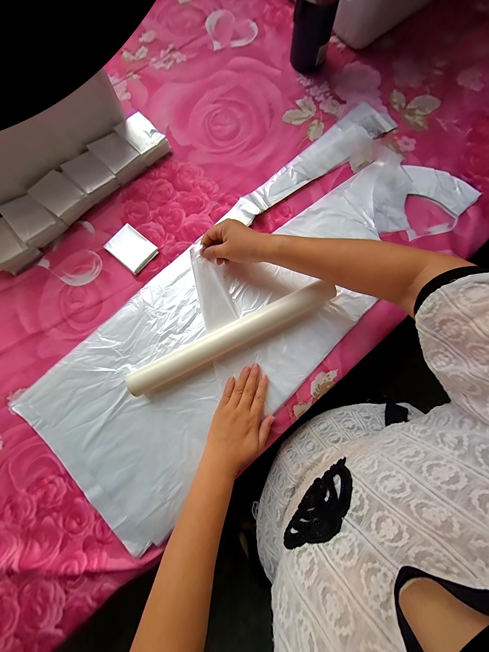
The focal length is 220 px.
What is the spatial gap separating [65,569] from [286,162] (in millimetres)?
768

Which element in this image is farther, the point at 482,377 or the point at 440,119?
the point at 440,119

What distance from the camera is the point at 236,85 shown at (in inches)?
18.54

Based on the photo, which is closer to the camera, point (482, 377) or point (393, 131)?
point (482, 377)

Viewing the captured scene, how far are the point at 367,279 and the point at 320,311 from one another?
11.3 cm

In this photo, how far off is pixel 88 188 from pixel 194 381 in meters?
0.41

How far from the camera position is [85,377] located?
1.207 feet

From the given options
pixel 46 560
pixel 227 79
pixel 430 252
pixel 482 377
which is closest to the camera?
pixel 482 377

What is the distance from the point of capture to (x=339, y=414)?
15.12 inches

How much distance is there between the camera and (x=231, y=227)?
1.097ft

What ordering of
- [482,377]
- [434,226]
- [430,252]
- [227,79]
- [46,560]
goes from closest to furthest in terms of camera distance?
1. [482,377]
2. [430,252]
3. [46,560]
4. [434,226]
5. [227,79]

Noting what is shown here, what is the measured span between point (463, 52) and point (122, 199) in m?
0.77

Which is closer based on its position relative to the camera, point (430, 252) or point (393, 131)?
point (430, 252)

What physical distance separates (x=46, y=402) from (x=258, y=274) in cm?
41.0

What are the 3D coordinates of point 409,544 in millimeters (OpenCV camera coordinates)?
(128, 169, 170)

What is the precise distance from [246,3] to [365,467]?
953 mm

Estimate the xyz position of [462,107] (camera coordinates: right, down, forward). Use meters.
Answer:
(0.447, -0.448, 0.438)

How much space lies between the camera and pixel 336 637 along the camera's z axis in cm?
15.2

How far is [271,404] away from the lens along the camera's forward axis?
362mm

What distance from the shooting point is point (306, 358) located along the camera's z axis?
0.37m

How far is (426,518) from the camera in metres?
0.17

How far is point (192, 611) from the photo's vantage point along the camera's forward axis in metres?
0.22

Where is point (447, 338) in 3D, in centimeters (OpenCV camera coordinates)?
(20.4, 1.2, 21.9)
